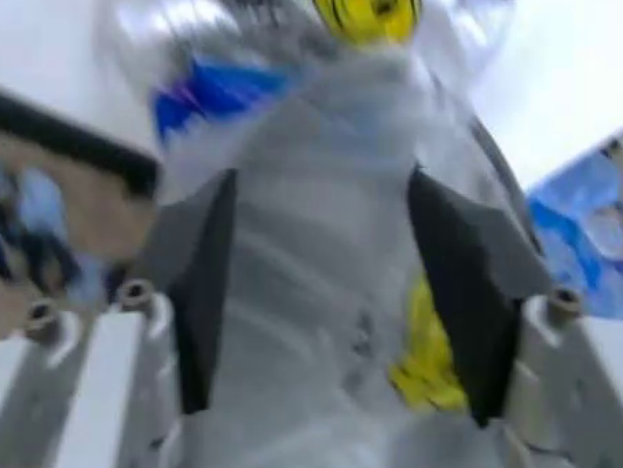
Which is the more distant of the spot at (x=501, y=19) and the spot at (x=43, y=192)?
the spot at (x=43, y=192)

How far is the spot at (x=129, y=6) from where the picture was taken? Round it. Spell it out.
thirteen inches

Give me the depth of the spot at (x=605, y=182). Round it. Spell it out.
forty-four inches

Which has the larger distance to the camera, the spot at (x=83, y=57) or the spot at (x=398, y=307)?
the spot at (x=83, y=57)

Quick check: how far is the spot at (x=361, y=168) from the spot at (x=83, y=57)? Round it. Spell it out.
fourteen inches

